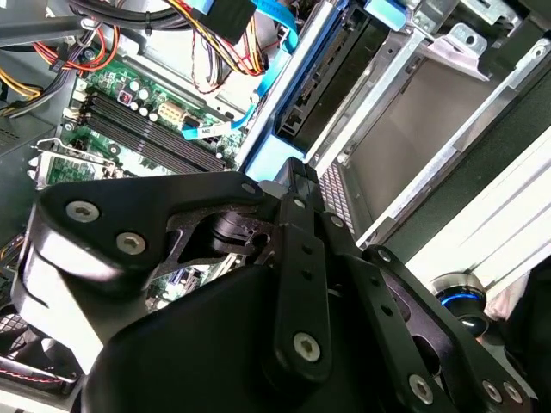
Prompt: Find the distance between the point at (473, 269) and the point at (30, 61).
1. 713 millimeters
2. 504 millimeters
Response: 2. 504 millimeters

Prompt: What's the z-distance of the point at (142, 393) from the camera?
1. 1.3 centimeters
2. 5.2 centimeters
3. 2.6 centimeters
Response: 2. 5.2 centimeters

